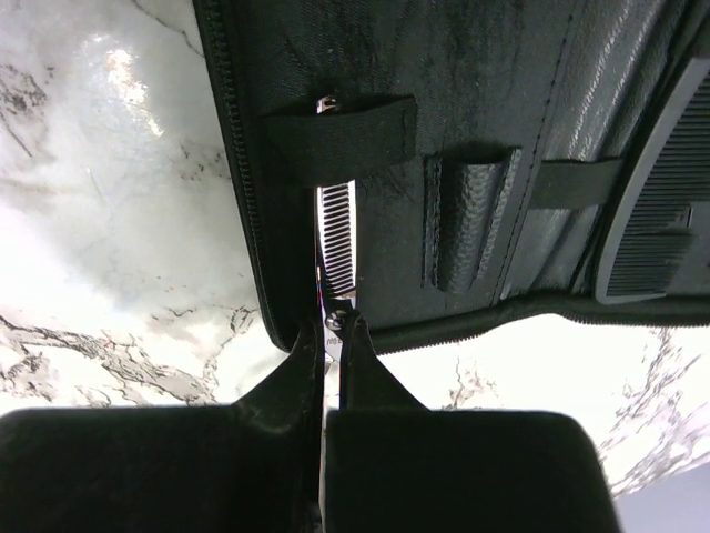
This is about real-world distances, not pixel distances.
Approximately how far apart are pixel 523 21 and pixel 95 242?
12.8cm

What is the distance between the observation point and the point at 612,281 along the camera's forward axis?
181mm

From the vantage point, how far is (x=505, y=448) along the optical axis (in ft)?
0.105

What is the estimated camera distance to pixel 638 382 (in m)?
0.288

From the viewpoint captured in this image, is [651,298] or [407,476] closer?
[407,476]

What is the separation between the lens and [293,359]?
0.104m

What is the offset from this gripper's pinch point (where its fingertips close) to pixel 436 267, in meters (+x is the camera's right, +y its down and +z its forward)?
(0.034, -0.020, 0.004)

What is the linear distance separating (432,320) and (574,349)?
4.34 inches

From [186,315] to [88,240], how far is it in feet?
0.133

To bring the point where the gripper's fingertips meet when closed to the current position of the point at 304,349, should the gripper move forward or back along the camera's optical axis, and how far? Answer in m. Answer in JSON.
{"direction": "back", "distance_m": 0.038}

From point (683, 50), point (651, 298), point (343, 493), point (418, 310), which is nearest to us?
point (343, 493)

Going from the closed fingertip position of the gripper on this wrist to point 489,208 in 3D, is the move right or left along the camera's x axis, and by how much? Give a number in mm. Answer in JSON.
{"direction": "right", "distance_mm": 48}

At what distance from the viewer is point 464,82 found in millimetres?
113

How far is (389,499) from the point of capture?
30 mm

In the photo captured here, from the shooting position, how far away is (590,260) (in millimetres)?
176

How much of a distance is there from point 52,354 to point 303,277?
0.090 metres

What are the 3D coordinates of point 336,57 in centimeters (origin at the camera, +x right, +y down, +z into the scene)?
(-0.5, -5.0, 10.2)

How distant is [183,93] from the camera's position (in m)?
0.104

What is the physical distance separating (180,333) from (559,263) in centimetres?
14.8

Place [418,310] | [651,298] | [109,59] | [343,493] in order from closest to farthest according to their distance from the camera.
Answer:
[343,493] < [109,59] < [418,310] < [651,298]

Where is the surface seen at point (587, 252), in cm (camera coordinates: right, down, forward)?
(9.2, -0.6, 17.3)

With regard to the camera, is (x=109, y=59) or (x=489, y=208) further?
(x=489, y=208)

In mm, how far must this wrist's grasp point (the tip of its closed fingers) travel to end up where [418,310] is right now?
34

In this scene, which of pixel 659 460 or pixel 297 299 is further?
pixel 659 460

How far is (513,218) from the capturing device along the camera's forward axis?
149 millimetres

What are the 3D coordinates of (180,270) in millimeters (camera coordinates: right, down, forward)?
(-56, 0, 136)

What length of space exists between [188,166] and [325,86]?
42 millimetres
